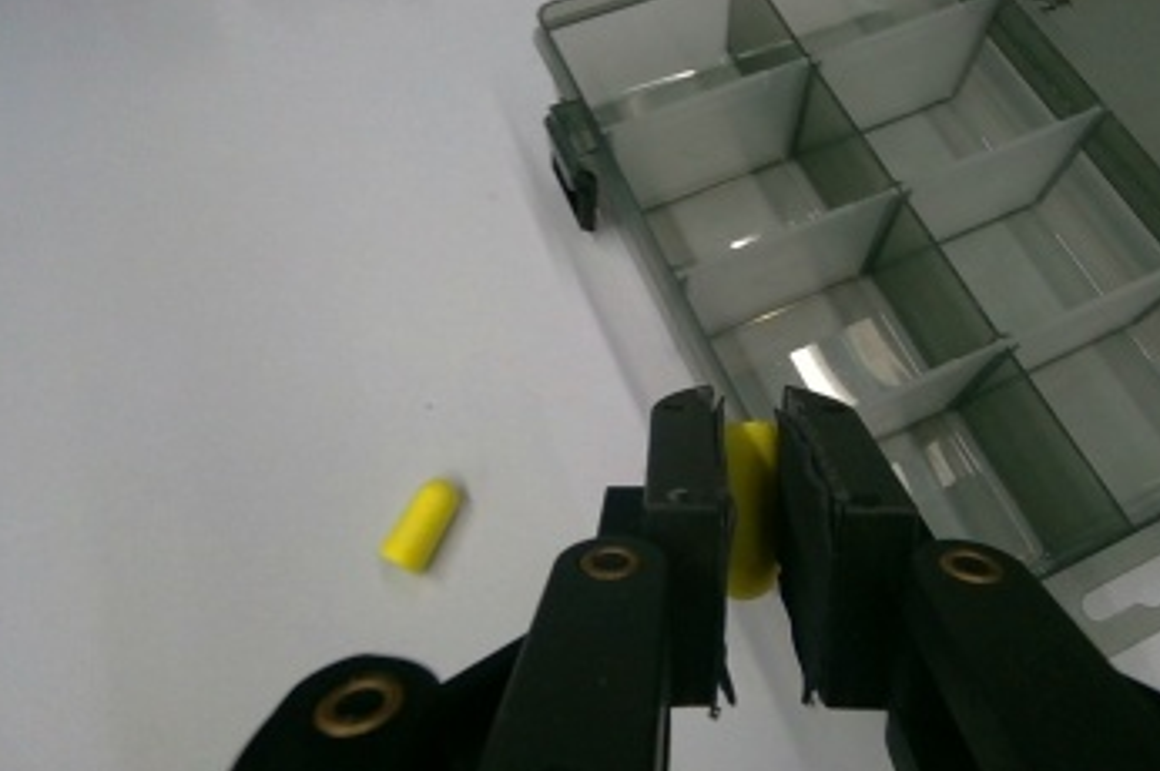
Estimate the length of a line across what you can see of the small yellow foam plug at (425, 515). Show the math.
True size ≈ 2.3 cm
Edge pixels: (402, 563), (444, 479)
Size in pixels = √((444 − 402)² + (563 − 479)²) = 94 px
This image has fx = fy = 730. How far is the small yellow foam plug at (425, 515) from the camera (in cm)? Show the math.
Distance from the camera = focal length × true size ÷ size in pixels = 730 × 2.3 ÷ 94 = 17.9 cm
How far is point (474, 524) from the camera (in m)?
0.20
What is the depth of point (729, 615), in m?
0.19
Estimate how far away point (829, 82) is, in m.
0.21
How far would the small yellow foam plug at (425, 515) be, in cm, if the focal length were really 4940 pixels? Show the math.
Distance from the camera = focal length × true size ÷ size in pixels = 4940 × 2.3 ÷ 94 = 120.9 cm
